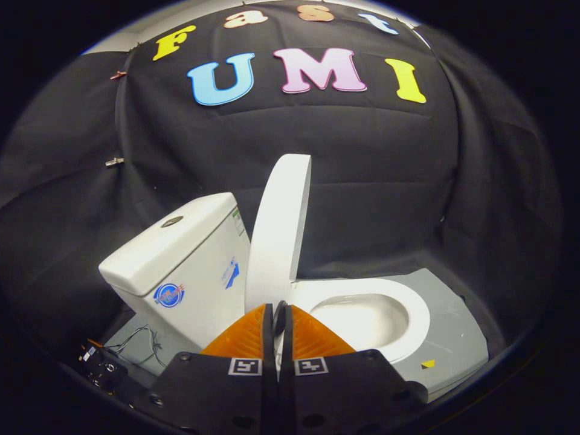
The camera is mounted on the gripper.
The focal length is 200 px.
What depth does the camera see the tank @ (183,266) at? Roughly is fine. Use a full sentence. Seen from the camera, the tank @ (183,266) lies at a depth of 12 inches.
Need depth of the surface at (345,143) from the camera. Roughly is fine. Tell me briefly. The surface at (345,143) is at a depth of 28 inches.
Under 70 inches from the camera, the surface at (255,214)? Yes
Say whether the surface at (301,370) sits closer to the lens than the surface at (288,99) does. Yes
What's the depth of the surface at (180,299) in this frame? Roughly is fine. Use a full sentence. The surface at (180,299) appears at a camera distance of 11 inches.
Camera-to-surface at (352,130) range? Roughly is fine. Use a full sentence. From the lens, the surface at (352,130) is about 27 inches away.
